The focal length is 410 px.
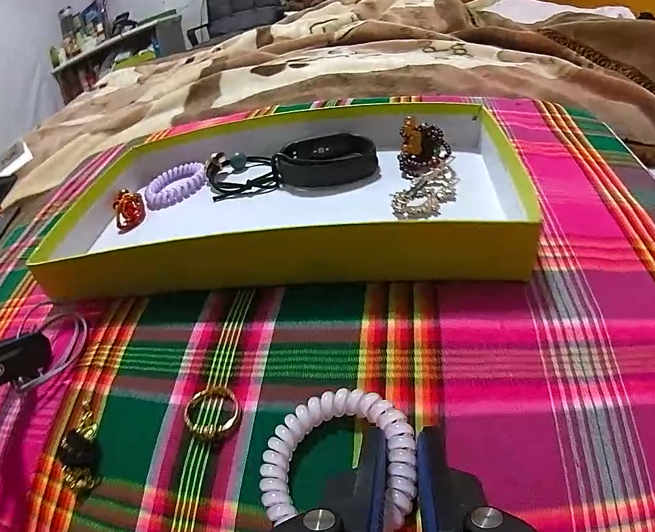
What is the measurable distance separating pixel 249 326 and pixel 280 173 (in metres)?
0.117

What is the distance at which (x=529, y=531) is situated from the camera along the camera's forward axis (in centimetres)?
5.9

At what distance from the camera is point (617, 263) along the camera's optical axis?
0.166 metres

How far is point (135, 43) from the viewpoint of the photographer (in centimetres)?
196.1

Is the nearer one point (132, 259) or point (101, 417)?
point (101, 417)

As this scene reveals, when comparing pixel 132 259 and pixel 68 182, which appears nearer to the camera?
pixel 132 259

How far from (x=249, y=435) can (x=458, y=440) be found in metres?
0.072

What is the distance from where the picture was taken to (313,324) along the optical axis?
0.545 feet

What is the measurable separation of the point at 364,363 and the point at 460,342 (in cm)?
3.8

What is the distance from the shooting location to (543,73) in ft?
2.123

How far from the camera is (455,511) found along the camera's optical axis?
0.234ft

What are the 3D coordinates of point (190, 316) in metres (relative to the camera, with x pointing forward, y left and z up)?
(0.184, 0.065, -0.022)

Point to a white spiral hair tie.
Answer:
[295,430]

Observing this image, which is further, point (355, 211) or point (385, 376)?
point (355, 211)

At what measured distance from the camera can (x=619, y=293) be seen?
0.494 ft

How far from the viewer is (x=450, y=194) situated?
0.733ft

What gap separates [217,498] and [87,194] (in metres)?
0.239

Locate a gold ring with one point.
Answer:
[211, 412]

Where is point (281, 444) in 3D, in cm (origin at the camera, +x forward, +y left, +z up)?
(12.4, 1.7, -5.8)
